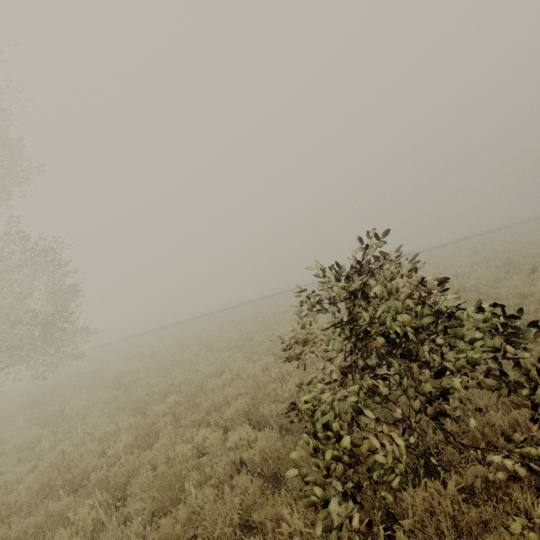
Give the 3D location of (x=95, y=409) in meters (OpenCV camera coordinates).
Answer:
(-6.02, 4.82, 9.33)

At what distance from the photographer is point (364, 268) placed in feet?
9.87

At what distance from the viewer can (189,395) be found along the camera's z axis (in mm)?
7625

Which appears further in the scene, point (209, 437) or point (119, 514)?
point (209, 437)

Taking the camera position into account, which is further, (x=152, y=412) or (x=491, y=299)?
(x=491, y=299)

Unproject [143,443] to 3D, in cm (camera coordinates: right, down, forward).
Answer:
(-278, 382, 595)

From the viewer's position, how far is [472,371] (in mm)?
3121

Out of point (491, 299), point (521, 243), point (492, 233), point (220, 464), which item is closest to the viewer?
point (220, 464)

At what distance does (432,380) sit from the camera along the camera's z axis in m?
2.48

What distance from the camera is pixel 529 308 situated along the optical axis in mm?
6457

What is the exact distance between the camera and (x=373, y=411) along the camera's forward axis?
14.8ft

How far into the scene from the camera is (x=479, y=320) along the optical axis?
276 centimetres

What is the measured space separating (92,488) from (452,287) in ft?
40.5

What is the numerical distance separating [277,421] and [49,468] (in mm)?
4341

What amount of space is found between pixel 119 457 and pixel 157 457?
158 cm

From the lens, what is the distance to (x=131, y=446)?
5891mm

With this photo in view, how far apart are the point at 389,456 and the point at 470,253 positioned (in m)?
21.4

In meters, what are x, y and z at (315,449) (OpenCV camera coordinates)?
(0.46, 1.81, 2.73)

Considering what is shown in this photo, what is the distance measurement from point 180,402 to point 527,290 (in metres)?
10.5

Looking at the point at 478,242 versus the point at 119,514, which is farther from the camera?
the point at 478,242

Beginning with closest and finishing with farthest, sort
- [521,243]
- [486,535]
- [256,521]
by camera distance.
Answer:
[486,535] < [256,521] < [521,243]

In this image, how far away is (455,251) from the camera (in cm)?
2428
